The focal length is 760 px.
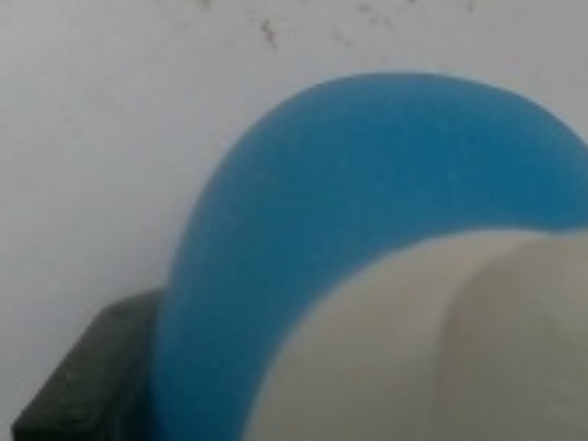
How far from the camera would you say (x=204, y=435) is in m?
0.07

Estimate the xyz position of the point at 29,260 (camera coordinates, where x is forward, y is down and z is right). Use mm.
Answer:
(229, 12, -79)

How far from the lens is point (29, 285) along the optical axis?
0.23 metres

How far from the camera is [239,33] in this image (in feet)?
0.78

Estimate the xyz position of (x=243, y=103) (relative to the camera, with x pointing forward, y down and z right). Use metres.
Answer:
(0.236, -0.035, -0.015)

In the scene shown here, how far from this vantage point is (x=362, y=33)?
0.783ft

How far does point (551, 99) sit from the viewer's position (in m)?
0.24

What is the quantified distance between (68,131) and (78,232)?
3.0cm

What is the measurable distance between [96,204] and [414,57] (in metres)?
0.11

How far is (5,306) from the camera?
8.98 inches

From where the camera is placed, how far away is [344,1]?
0.785 feet

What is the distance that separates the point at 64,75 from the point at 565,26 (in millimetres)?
154

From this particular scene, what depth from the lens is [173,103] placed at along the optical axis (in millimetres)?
235

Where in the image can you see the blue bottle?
[341, 225]

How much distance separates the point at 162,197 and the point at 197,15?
2.20 inches
